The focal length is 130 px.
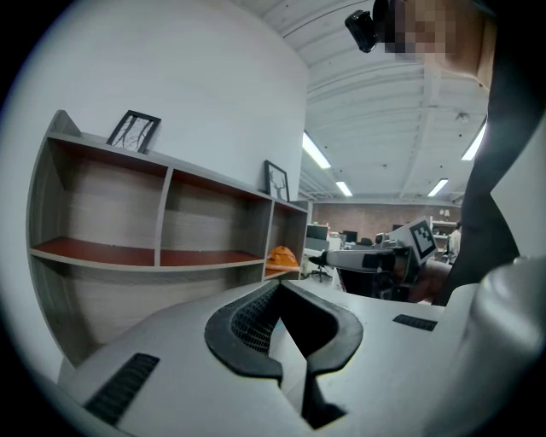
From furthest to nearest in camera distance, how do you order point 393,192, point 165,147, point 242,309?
point 393,192, point 165,147, point 242,309

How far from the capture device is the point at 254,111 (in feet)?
1.61

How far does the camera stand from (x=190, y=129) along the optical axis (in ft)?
1.05

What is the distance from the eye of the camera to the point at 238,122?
0.44m

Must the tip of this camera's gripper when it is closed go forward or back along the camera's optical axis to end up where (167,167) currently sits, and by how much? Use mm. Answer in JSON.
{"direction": "forward", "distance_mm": 98}

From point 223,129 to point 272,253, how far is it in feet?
1.71

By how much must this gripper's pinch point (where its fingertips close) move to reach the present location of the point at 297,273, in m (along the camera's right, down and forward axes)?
(0.099, 0.220, 0.495)

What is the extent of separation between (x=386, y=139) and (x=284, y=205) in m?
2.58

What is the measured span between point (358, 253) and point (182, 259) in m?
0.37

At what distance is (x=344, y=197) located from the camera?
4.60 meters

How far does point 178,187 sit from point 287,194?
0.47 metres

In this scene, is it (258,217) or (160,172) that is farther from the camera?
(258,217)

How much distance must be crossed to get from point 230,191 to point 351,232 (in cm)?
482.4

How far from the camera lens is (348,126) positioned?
1.66 m

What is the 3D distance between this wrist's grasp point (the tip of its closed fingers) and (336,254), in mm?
105

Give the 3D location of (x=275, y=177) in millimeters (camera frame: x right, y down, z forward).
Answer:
(-3, -192, 583)

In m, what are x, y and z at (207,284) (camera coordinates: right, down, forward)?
(-0.241, 0.236, 0.399)

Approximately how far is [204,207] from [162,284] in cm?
27.6

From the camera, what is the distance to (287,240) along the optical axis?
2.221 feet

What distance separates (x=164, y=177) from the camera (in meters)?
0.28

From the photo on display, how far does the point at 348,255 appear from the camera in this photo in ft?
0.55

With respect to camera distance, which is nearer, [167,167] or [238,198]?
[167,167]

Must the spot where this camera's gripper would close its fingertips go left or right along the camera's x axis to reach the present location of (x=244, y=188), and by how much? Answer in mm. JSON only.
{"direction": "left", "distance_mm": 95}

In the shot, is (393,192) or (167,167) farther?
(393,192)

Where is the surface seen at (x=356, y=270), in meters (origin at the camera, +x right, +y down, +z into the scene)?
(0.115, 0.074, 0.160)

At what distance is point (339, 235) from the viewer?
2486mm

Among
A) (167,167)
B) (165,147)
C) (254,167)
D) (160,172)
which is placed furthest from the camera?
(254,167)
